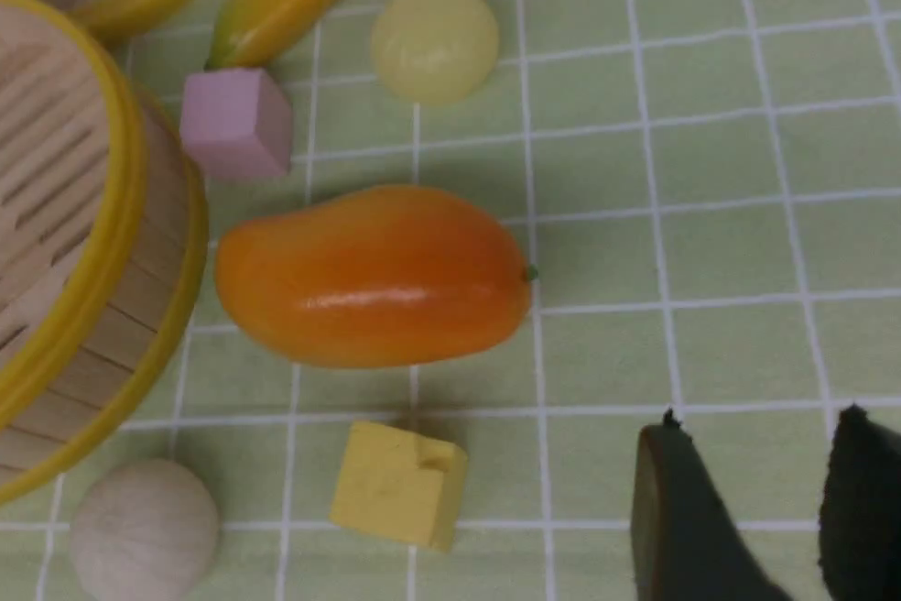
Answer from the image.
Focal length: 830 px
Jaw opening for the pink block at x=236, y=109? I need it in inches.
1.9 in
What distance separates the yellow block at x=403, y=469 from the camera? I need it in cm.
27.8 cm
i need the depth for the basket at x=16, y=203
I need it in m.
0.361 m
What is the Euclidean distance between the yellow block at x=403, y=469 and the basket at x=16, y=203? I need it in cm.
21.3 cm
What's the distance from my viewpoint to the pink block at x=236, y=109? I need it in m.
0.343 m
